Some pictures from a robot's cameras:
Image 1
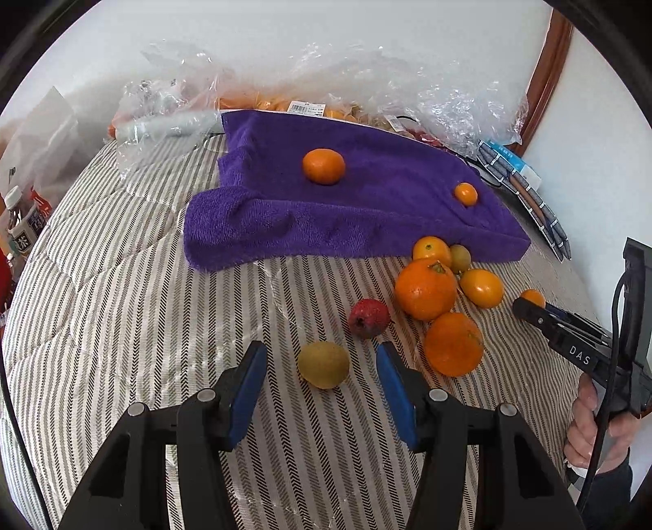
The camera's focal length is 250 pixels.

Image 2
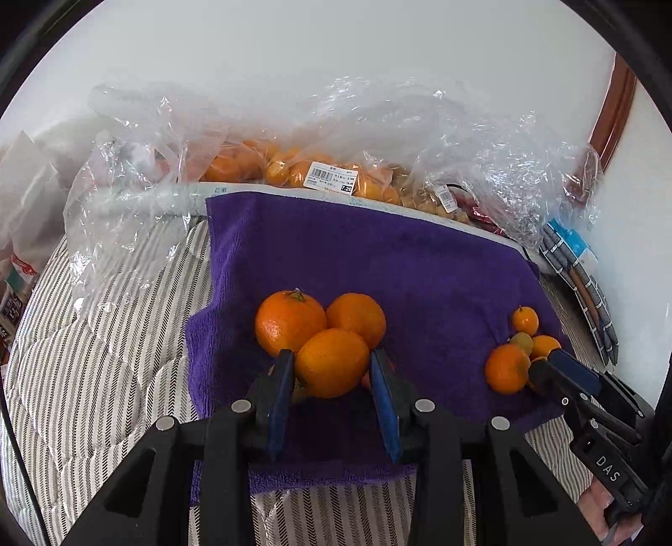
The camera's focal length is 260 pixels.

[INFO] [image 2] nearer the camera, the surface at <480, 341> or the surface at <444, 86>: surface at <480, 341>
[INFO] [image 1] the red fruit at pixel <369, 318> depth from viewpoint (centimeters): 13.4
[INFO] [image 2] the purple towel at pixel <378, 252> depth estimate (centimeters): 23.2
